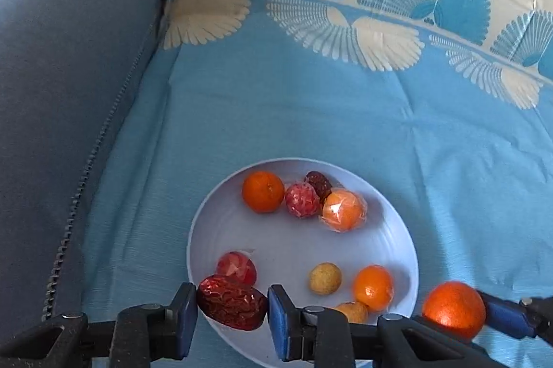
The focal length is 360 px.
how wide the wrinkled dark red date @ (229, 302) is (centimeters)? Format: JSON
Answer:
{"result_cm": 1.8}
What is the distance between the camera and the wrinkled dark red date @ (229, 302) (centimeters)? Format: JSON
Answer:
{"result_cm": 13.4}
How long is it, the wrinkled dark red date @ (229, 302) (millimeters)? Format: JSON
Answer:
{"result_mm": 28}
